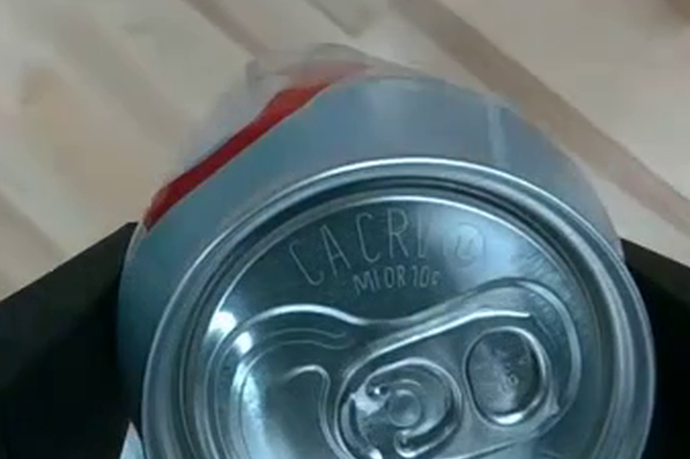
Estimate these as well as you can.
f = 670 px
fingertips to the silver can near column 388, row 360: 36 mm
